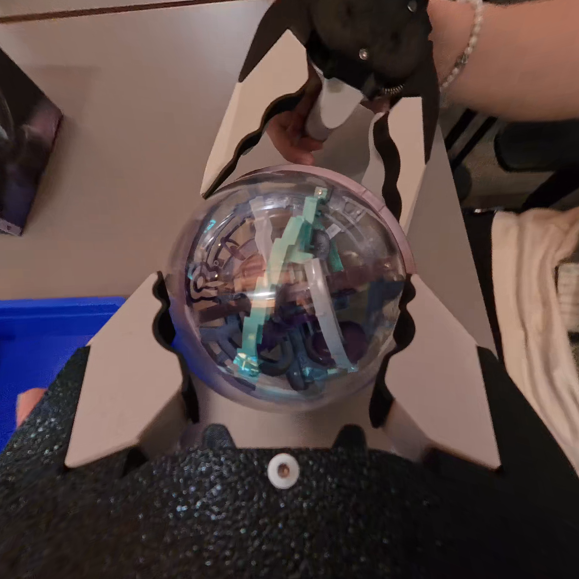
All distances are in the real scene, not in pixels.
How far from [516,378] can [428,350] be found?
0.321 metres

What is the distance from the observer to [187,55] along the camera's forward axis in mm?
346

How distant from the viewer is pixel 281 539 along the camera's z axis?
4.1cm

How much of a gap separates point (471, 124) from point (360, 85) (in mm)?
1390

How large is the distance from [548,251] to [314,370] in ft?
1.219

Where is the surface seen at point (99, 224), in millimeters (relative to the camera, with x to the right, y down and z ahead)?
(-215, -73, 288)

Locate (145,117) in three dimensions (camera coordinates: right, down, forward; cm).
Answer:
(-18.1, -21.5, 32.3)

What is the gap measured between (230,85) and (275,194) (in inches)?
12.00

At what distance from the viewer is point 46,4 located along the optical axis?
14.82 inches

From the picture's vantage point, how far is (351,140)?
30.7cm

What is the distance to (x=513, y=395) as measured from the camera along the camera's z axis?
69 millimetres

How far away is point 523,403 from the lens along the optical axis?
2.66 inches

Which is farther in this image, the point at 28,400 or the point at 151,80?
the point at 151,80

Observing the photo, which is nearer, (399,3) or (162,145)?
(399,3)

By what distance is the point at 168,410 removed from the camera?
0.209 feet

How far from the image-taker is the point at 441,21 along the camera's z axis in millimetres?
195

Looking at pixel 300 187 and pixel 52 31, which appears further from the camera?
pixel 52 31
